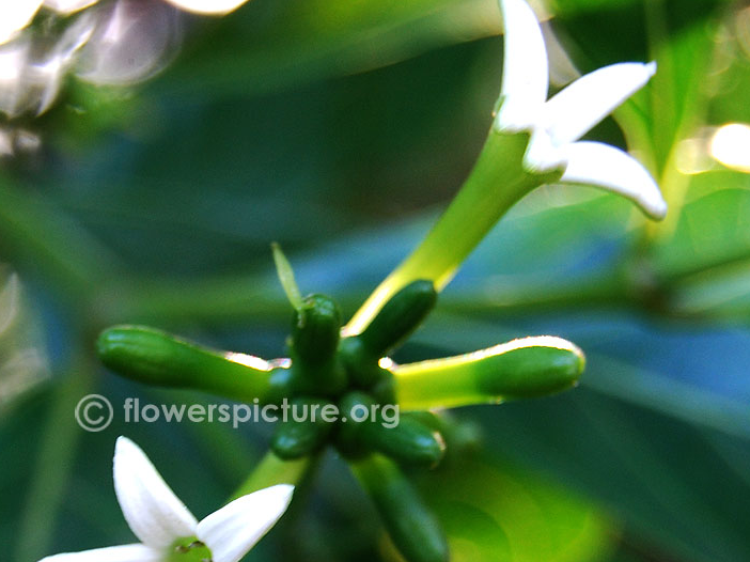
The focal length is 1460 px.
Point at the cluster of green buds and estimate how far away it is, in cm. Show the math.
Position in the image: (355, 395)
Endpoints: (98, 348), (568, 387)
Span in pixels = sqrt((568 - 98)^2 + (387 - 348)^2) = 472 px
Actual span ≈ 2.9 cm
Distance = focal length * actual span / span in pixels = 1460 * 2.9 / 472 = 9.0 cm
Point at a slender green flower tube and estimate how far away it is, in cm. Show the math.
Position in the image: (527, 154)
Endpoints: (354, 333), (613, 64)
Span in pixels = sqrt((613 - 354)^2 + (333 - 64)^2) = 373 px
Actual span ≈ 2.2 cm
Distance = focal length * actual span / span in pixels = 1460 * 2.2 / 373 = 8.6 cm
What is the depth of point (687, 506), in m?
0.131
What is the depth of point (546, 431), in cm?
13.2
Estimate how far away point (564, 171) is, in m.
0.087
